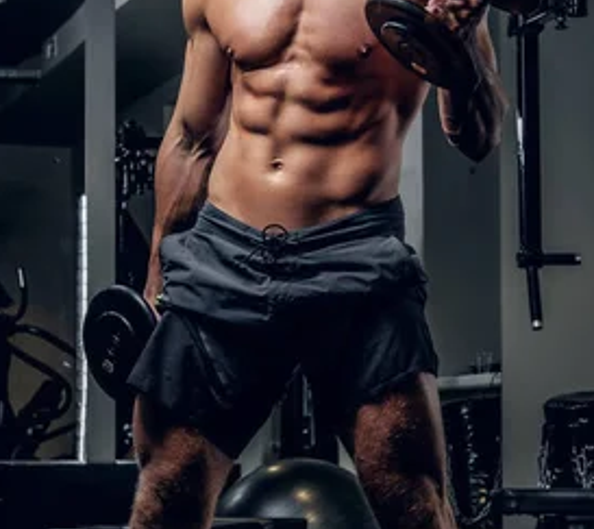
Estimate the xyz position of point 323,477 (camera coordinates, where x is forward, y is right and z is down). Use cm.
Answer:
(501, 6, 53)

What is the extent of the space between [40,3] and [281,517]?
21.4 ft

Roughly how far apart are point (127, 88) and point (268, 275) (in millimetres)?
9826

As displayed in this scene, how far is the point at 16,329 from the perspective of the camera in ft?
23.8

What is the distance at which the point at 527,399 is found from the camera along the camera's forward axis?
647cm

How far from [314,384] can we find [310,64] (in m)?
0.45

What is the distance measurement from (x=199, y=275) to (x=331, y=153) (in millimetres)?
249

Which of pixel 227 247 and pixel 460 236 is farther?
pixel 460 236

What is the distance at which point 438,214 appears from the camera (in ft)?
28.0

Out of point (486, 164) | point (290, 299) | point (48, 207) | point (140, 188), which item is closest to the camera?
point (290, 299)

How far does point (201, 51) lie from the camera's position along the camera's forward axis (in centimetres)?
290

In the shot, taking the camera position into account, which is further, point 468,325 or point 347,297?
point 468,325

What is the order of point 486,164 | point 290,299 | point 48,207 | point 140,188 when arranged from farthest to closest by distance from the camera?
point 48,207 > point 486,164 > point 140,188 > point 290,299

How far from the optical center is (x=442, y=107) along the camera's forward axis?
110 inches

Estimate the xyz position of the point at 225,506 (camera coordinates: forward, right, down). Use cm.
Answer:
(503, -18, 60)

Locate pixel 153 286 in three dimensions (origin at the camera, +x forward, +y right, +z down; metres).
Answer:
(2.94, -0.21, 0.03)

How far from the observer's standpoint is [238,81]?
2.85 metres

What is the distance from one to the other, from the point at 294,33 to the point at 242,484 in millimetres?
2444

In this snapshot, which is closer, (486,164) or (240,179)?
(240,179)

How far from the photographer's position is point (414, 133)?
8.66 metres

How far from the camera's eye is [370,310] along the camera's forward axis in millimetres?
2767

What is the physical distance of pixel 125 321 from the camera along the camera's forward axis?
404cm

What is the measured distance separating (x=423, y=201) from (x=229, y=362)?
578 centimetres
